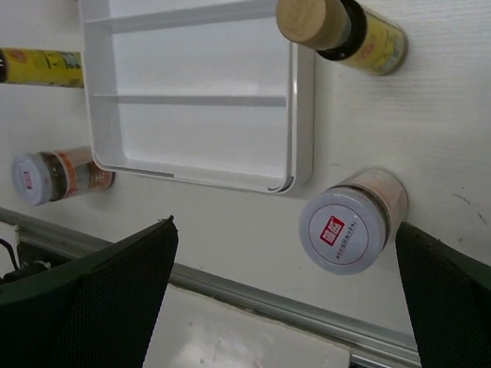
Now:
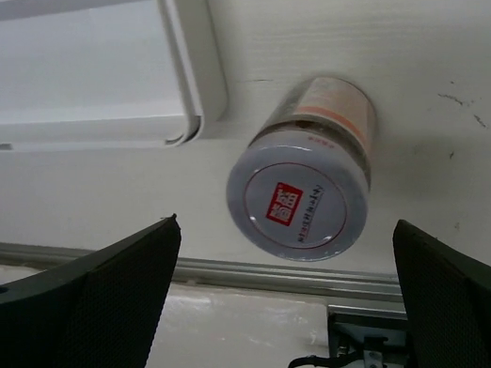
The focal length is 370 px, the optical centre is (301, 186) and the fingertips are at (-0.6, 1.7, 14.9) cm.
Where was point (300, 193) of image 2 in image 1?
[342, 225]
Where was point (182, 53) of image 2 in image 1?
[293, 135]
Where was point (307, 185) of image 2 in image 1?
[347, 220]
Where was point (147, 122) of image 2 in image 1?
[258, 177]
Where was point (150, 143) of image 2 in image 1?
[259, 187]
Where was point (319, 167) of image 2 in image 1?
[357, 211]
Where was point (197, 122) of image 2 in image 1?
[290, 180]
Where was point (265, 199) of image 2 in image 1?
[322, 225]
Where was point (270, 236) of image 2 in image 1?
[319, 251]
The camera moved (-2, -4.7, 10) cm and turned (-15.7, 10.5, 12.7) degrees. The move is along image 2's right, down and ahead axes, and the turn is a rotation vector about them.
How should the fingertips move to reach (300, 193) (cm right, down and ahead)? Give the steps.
Same point in image 1: (342, 225)
Lens distortion: small
Without the rotation = (342, 225) rotated by (15.7, -10.5, -12.7) degrees = (270, 121)
Disparity in y = 121 - 193 = -72 px
Pixels from centre = 121 - 186 = -65 px
Depth = (focal length * move down - pixels from centre * move ahead) / disparity = (370 * (-4.7) - (-65) * 10) / (-72) = (-1739 - (-650)) / (-72) = -1089 / (-72) = 15.1 cm
Right of the camera = (x - centre x) * depth / focal length = (300 - 301) * 15.1 / 370 = 0.0 cm
Down from the camera = (y - centre y) * depth / focal length = (193 - 186) * 15.1 / 370 = 0.3 cm
From the fingertips = (right, down, depth) - fingertips = (0.0, 0.3, 15.1) - (-0.6, 1.7, 14.9) = (0.6, -1.4, 0.2) cm
Would the fingertips close on that exact spot? maybe
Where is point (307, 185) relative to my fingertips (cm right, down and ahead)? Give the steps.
Same point in image 1: (347, 220)
Lens distortion: small
Without the rotation = (347, 220) rotated by (15.7, -10.5, -12.7) degrees = (274, 115)
Disparity in y = 115 - 185 = -70 px
Pixels from centre = 115 - 186 = -71 px
Depth = (focal length * move down - pixels from centre * move ahead) / disparity = (370 * (-4.7) - (-71) * 10) / (-70) = (-1739 - (-710)) / (-70) = -1029 / (-70) = 14.7 cm
Right of the camera = (x - centre x) * depth / focal length = (307 - 301) * 14.7 / 370 = 0.2 cm
Down from the camera = (y - centre y) * depth / focal length = (185 - 186) * 14.7 / 370 = 0.0 cm
From the fingertips = (right, down, depth) - fingertips = (0.2, 0.0, 14.7) - (-0.6, 1.7, 14.9) = (0.8, -1.7, -0.2) cm
Would the fingertips close on that exact spot? maybe
